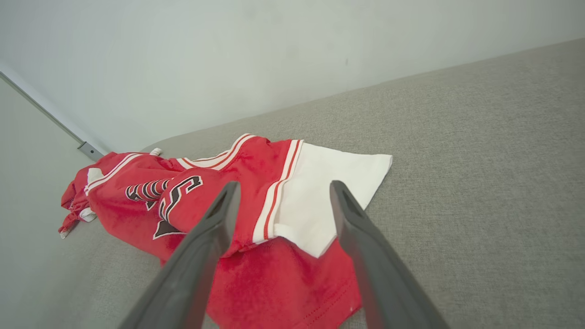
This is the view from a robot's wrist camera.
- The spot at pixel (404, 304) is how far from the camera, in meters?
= 0.057
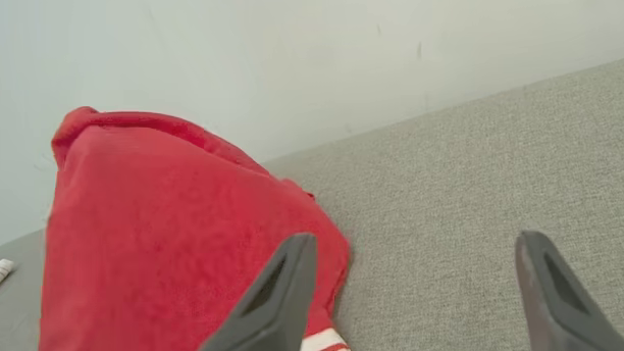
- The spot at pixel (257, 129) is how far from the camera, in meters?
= 0.638
